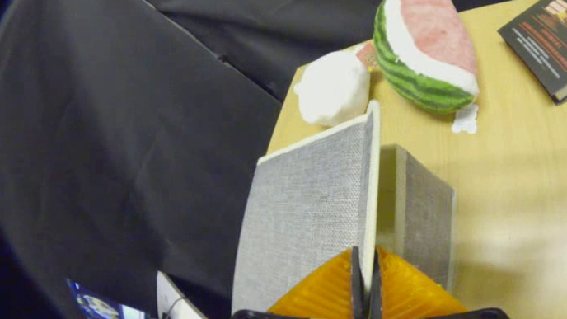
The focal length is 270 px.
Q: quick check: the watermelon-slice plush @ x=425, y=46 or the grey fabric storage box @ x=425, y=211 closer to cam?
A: grey fabric storage box
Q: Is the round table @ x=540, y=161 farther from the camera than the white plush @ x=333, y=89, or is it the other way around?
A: white plush
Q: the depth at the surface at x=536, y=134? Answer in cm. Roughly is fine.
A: 22
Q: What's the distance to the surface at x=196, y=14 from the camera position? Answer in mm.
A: 749
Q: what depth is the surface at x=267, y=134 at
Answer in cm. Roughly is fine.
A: 108
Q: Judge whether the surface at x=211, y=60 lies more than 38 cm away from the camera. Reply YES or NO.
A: YES
